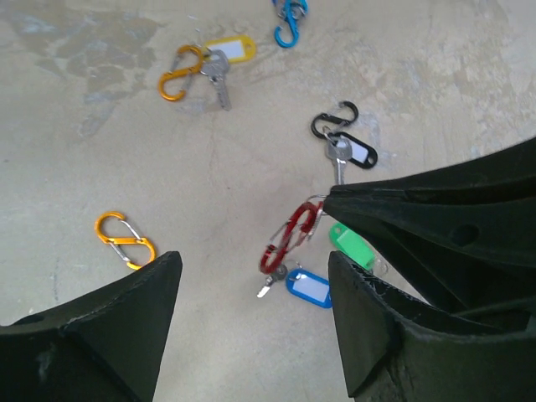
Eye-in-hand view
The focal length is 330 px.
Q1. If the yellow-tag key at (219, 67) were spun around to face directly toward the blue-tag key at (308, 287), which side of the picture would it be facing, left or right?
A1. right

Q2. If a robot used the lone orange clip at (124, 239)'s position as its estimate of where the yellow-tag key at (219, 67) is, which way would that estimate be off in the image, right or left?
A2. left

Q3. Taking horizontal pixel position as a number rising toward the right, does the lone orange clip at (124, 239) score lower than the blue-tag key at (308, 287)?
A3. yes

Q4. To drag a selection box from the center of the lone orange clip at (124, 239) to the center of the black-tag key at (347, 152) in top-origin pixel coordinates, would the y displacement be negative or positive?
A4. negative

